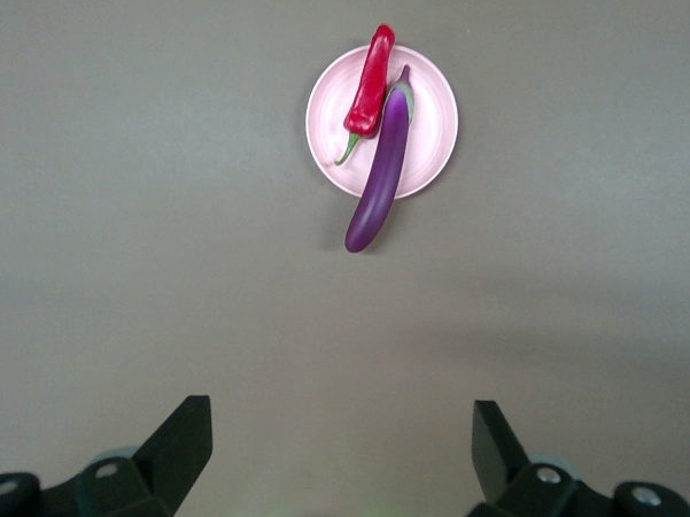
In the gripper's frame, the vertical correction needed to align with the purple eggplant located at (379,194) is 4.2in up.
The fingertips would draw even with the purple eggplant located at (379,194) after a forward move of 15.8in.
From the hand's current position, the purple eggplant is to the right.
